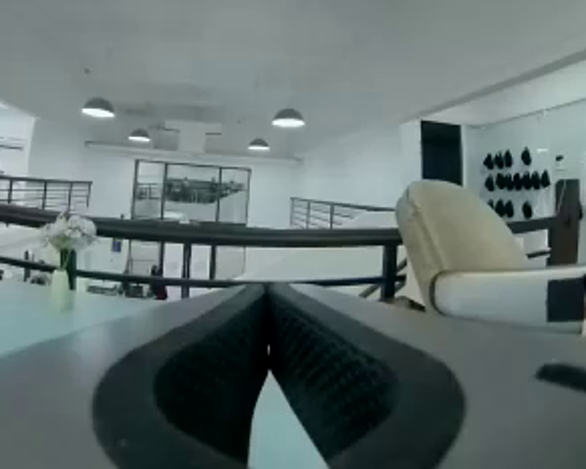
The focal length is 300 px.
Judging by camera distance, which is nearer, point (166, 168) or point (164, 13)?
point (164, 13)

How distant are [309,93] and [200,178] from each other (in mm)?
3473

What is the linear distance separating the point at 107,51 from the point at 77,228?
432.8 cm

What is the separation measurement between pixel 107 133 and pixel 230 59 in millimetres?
4038

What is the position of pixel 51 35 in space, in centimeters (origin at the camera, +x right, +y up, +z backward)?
(-341.9, 253.3, -280.8)

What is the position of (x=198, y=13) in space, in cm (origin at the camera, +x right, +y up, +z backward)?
(-112.5, 259.1, -283.7)

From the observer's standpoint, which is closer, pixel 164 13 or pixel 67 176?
pixel 164 13

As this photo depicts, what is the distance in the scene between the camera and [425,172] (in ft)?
14.11

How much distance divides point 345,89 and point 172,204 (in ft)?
15.91

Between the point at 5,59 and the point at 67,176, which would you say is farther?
the point at 67,176

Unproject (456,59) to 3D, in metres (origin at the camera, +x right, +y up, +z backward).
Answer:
(1.726, 1.639, -2.567)

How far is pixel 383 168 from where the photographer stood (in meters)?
4.55

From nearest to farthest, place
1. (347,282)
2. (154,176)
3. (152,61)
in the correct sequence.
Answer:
(347,282) → (152,61) → (154,176)

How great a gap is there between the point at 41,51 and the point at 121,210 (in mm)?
4213

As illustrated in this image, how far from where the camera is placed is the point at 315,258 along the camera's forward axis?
298.4cm

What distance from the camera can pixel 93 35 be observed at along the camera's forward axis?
301.0 cm

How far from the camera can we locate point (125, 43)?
10.821 ft

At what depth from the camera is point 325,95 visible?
505.8cm

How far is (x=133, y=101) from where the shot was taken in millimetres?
5048

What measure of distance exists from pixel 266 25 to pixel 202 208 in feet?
16.24

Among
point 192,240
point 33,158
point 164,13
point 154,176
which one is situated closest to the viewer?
point 192,240

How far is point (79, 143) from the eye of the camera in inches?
231.04

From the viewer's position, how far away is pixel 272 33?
3318 millimetres
